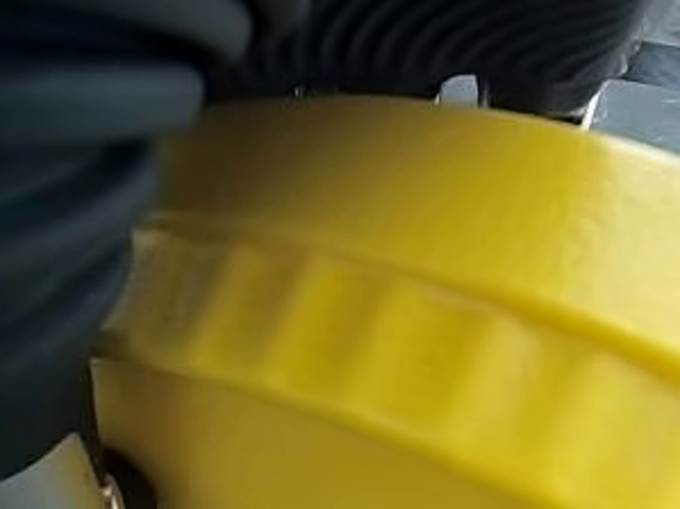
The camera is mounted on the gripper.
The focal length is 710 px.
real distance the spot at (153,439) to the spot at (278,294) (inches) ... 2
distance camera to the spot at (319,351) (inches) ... 3
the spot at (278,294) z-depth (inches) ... 3
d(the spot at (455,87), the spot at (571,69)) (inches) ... 1
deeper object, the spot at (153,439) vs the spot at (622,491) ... spot at (153,439)
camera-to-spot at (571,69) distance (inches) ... 4
